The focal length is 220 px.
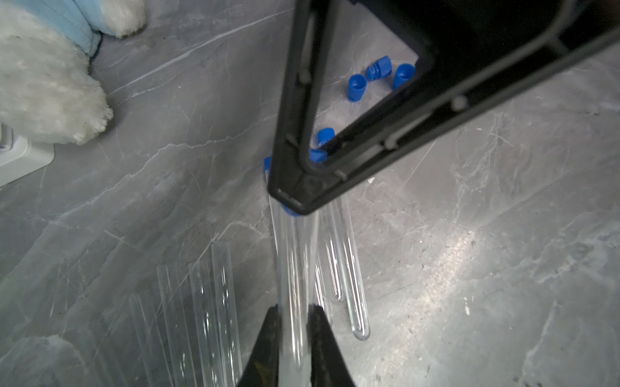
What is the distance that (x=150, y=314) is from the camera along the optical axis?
0.190 metres

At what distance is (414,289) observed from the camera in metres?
0.169

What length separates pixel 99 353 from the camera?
0.621ft

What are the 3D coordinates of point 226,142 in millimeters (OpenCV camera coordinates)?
(-75, -47, 212)

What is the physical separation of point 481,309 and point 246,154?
22.5 centimetres

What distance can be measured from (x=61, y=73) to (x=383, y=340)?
0.323 meters

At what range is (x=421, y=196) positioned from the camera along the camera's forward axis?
18.1 centimetres

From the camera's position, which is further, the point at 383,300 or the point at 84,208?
the point at 84,208

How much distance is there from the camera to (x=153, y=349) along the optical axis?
7.25 inches

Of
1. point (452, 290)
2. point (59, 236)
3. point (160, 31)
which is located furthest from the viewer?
point (160, 31)

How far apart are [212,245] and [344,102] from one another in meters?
0.173

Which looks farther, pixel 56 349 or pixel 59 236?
pixel 59 236

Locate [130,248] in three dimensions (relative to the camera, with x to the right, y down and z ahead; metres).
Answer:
(-0.162, 0.048, 0.204)

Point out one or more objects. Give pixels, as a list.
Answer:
- clear test tube (295, 262)

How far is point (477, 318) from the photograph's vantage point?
16.1 centimetres

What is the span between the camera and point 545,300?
0.517 feet

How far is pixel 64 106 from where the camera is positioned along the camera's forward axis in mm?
178

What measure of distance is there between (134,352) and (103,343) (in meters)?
0.033
